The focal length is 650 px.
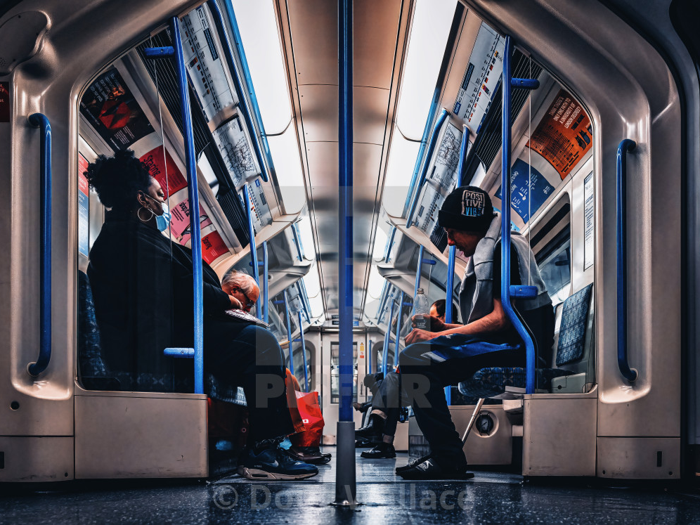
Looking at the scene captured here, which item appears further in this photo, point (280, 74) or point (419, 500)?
point (280, 74)

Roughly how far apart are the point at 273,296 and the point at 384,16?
187 inches

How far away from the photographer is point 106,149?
120 inches

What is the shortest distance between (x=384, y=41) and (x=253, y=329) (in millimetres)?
1869

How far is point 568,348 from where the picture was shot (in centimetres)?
325

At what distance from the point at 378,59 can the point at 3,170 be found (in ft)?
7.38

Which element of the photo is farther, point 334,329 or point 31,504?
point 334,329

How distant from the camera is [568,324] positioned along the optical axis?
3.32 meters

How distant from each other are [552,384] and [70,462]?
2.31 meters

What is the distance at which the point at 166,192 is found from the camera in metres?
3.06

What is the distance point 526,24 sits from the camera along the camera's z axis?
2748mm

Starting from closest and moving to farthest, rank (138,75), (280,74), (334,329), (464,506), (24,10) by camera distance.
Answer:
(464,506) < (24,10) < (138,75) < (280,74) < (334,329)

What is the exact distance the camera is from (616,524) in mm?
1643

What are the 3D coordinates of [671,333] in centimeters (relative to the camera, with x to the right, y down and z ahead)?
(129, 29, 263)

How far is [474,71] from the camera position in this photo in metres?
3.99

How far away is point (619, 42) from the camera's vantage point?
267 centimetres

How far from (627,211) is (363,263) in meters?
6.73

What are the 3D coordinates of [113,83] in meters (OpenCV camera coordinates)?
(-1.17, -0.89, 3.22)

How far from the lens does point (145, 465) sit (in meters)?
2.53

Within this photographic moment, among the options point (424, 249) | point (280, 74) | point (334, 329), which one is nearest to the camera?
point (280, 74)

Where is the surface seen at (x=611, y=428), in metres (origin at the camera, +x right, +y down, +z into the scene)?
(1.05, 0.67, 2.64)

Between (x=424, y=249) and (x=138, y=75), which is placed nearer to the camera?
(x=138, y=75)

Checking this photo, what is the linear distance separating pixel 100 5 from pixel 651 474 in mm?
2803
